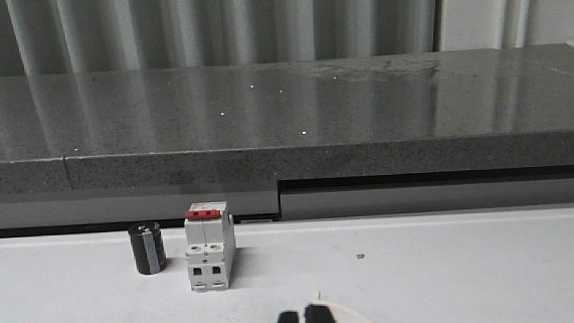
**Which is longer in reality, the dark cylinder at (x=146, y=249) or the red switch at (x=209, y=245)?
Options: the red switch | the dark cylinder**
the red switch

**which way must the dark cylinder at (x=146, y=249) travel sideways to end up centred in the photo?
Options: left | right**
right

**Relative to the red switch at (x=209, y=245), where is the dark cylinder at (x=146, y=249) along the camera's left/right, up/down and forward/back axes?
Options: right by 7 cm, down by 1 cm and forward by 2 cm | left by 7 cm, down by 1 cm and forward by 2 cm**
left by 7 cm, down by 1 cm and forward by 2 cm

